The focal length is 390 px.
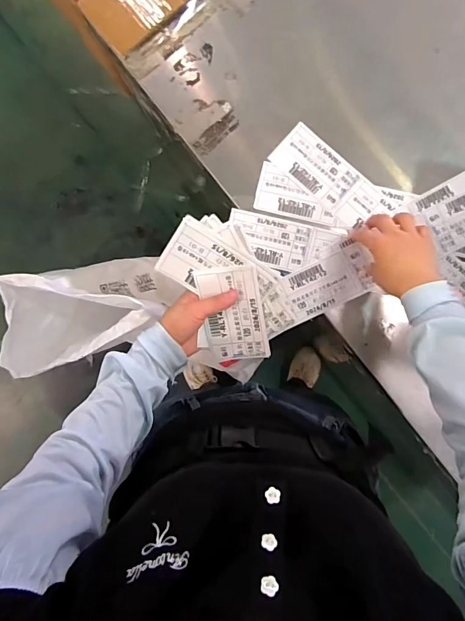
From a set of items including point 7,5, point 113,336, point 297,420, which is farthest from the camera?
point 7,5

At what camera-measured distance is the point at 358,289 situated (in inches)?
23.68

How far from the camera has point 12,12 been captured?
1.52 m

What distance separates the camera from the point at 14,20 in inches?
59.46

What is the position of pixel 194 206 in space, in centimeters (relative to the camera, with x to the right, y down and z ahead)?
(-13.5, -37.1, 141.1)

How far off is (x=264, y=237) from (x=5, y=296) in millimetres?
565

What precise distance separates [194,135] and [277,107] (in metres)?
0.14

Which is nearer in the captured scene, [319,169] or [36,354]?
[319,169]

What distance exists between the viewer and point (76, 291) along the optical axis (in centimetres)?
70.4

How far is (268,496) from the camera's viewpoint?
0.897 ft

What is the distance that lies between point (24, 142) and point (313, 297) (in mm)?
1428

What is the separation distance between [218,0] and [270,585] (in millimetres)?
767

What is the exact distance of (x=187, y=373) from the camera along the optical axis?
135.5 centimetres

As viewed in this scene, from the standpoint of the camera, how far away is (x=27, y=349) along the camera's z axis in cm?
90.5

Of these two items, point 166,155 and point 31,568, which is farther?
point 166,155

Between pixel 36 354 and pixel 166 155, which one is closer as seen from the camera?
pixel 36 354

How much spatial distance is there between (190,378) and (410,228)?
38.46 inches

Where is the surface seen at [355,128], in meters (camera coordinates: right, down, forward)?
(0.190, -0.281, 0.607)

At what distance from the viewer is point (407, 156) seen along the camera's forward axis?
0.60m

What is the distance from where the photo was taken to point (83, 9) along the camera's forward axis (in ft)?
2.18

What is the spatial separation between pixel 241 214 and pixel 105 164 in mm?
981

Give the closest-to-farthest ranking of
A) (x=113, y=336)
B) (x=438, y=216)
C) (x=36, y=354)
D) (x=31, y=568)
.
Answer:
(x=31, y=568) < (x=438, y=216) < (x=113, y=336) < (x=36, y=354)

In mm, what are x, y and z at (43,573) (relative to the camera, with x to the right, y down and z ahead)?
(-129, 179, 269)
